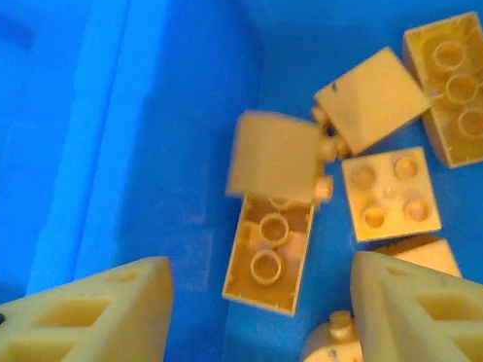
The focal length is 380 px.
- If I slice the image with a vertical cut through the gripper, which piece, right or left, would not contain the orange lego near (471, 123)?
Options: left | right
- left
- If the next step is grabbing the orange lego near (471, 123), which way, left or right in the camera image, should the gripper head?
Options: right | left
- right
